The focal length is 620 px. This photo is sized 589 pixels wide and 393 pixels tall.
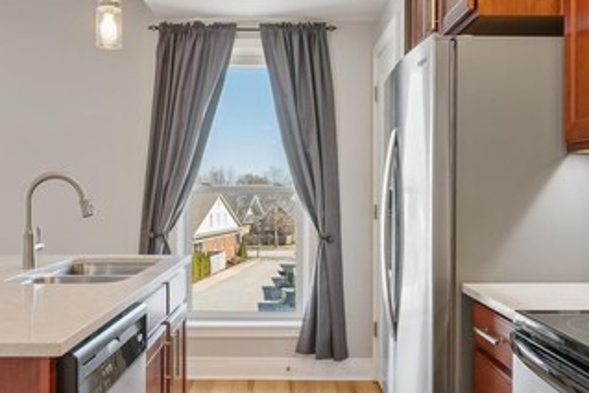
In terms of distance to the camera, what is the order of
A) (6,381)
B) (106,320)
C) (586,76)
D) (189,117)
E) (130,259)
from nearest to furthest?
(6,381) → (106,320) → (586,76) → (130,259) → (189,117)

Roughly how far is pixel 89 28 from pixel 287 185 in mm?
1629

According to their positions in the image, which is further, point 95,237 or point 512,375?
point 95,237

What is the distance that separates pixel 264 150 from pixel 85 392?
9.40 ft

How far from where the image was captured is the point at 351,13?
394cm

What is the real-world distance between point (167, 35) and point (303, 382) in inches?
93.8

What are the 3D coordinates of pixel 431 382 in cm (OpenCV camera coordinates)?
(46, 63, 210)

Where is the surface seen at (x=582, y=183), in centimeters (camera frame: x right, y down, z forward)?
(98, -4, 212)

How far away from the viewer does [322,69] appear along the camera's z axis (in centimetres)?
393

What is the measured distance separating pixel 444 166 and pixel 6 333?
141cm

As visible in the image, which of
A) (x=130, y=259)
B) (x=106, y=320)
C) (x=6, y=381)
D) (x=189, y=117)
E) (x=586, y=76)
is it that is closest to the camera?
(x=6, y=381)

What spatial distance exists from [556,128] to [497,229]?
0.40 m

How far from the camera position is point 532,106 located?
2.11m

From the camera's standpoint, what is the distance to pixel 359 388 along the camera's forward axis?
12.7 feet

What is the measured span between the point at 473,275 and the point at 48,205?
2879mm

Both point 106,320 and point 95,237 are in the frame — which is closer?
point 106,320

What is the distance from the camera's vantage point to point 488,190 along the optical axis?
82.6 inches

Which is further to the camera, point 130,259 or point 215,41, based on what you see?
point 215,41

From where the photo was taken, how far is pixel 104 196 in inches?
156

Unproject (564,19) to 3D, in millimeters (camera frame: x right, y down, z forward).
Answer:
(938, -619, 2165)

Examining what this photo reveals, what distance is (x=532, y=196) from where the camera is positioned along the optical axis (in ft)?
6.93

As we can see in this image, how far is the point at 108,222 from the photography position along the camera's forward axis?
397 cm

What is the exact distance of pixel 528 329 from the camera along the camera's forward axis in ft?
5.12
